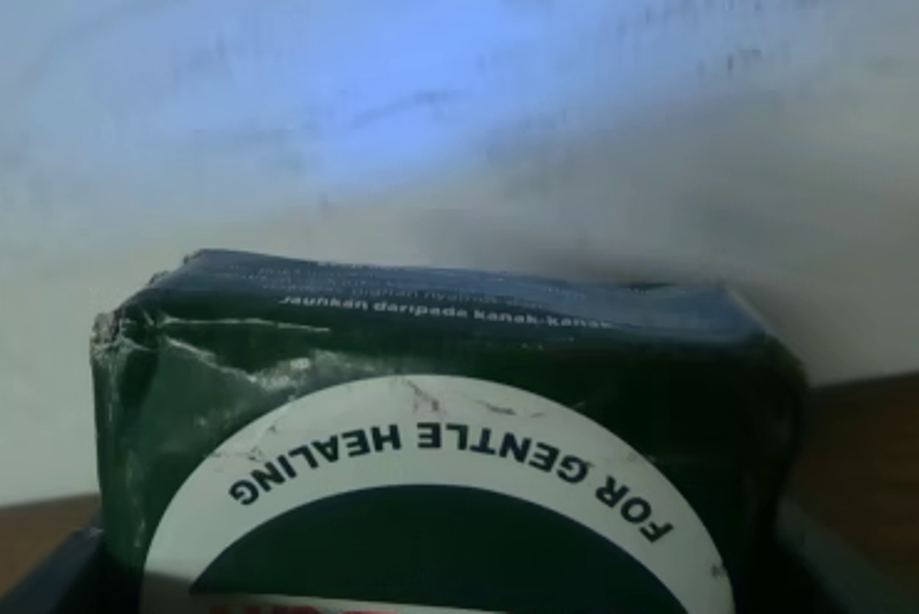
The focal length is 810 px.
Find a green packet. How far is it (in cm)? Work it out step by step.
Position in the image: (443, 466)
Opposite edges: (101, 478), (784, 475)
Size in pixels = √((784 - 101)² + (478 - 475)²) = 683 px
True size ≈ 6.2 cm
Depth = focal length · true size / size in pixels = 810 · 6.2 / 683 = 7.4 cm
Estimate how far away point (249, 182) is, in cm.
20.0
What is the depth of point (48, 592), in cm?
7.1
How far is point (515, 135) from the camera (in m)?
0.186
